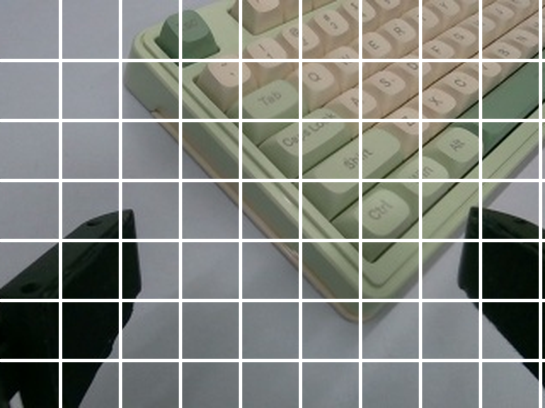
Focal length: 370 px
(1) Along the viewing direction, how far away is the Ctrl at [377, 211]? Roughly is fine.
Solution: I'd say 12 cm.
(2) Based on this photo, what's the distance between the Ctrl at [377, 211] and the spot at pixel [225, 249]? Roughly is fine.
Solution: About 6 cm.
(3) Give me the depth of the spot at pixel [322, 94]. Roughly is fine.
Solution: Somewhere near 15 cm.
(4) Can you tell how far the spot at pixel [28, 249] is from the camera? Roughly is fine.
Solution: Looks like 13 cm.
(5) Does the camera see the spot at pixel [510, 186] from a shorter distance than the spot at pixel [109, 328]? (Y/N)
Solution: N
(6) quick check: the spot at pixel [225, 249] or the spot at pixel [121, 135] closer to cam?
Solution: Going with the spot at pixel [225, 249].
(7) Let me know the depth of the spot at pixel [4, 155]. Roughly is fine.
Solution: Roughly 15 cm.
